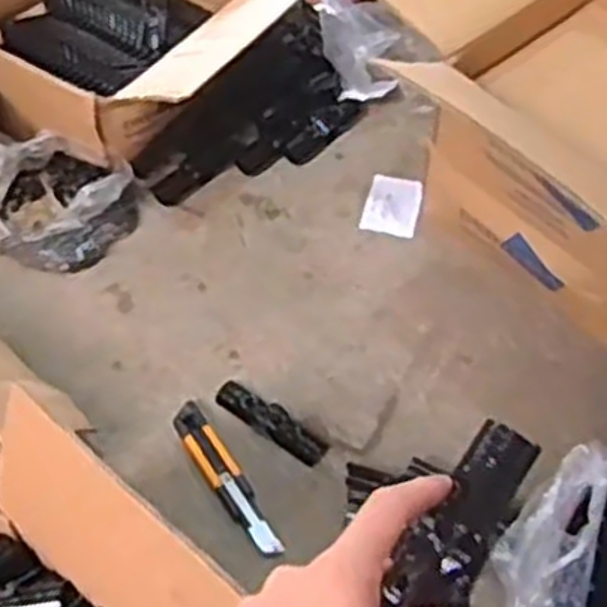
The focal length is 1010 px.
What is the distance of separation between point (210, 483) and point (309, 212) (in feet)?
1.278

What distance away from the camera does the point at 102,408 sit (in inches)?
42.59

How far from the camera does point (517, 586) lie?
87.6 cm

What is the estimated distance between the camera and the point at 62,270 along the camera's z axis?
1.181m

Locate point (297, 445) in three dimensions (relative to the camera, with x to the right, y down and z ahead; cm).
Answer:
(-0.6, 14.4, 103.9)

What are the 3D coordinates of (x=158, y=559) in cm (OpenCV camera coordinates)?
(-10.1, 17.8, 72.3)

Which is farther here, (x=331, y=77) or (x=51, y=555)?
(x=331, y=77)

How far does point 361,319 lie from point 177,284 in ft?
0.714

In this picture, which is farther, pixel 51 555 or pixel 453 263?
pixel 453 263

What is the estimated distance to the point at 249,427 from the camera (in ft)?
3.447

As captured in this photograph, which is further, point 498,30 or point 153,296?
point 153,296

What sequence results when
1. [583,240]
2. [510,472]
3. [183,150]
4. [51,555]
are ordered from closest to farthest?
1. [510,472]
2. [51,555]
3. [583,240]
4. [183,150]

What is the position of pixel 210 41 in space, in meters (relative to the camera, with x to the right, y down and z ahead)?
(-0.110, -0.310, 1.185)

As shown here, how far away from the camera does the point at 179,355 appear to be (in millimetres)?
1121

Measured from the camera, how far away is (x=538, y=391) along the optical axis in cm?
107.6

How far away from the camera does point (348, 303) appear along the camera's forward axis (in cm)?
115.7

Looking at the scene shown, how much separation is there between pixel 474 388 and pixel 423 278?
0.160m

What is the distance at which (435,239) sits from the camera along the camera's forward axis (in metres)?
1.202

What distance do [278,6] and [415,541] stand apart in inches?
34.34

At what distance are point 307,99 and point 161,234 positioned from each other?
26.4 centimetres

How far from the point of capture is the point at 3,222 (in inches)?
48.47

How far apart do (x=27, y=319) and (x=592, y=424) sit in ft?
2.039

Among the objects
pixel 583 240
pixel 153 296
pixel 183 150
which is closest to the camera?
pixel 583 240
